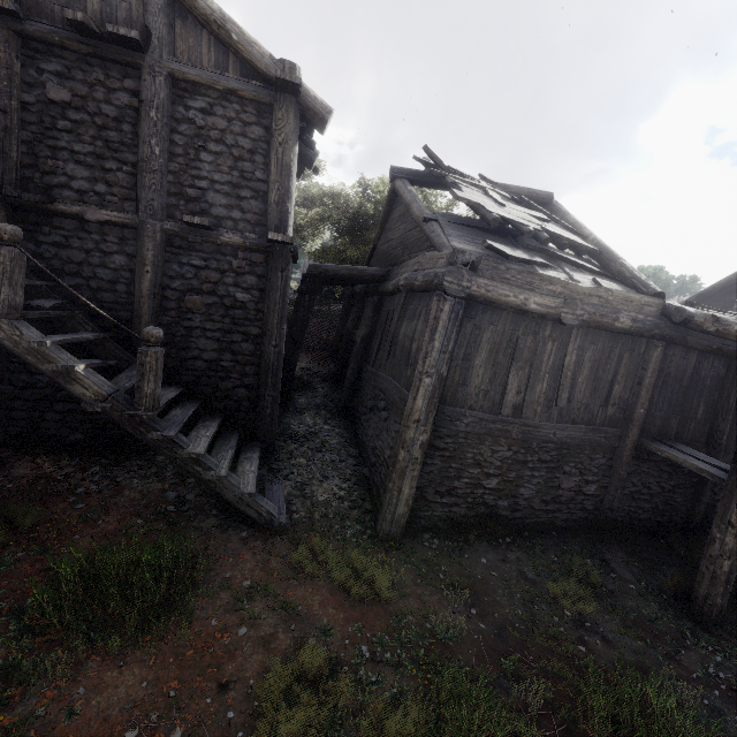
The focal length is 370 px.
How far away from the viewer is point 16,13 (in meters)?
6.08

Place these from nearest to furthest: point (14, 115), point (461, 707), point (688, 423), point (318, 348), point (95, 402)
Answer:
point (461, 707) → point (95, 402) → point (14, 115) → point (688, 423) → point (318, 348)

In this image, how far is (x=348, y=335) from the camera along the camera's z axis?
1312cm

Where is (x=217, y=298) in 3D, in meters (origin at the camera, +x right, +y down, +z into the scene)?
(-3.18, -1.46, 7.74)

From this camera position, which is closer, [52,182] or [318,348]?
[52,182]

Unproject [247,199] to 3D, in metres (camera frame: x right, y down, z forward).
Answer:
(-2.51, -3.49, 7.62)

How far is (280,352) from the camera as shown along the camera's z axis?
8.29 metres

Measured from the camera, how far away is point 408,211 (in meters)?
9.48

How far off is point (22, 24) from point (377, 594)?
438 inches

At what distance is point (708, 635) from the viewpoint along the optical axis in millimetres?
5988

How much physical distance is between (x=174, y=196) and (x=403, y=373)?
5766 millimetres

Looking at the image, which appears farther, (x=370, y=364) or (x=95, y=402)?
(x=370, y=364)

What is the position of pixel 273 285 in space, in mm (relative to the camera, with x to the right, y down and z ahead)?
(-2026, -1781, 7859)

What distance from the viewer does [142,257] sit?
23.5ft

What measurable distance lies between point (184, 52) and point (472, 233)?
21.7 ft

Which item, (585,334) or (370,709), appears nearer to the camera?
(370,709)

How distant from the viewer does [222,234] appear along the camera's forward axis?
7.52 m

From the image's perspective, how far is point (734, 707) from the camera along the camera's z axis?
4793 mm

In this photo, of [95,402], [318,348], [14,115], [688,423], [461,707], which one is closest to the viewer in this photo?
[461,707]

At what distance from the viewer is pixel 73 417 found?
24.5 feet

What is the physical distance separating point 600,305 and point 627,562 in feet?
17.1

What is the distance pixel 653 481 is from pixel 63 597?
1109cm

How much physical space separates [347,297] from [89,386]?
10.9m
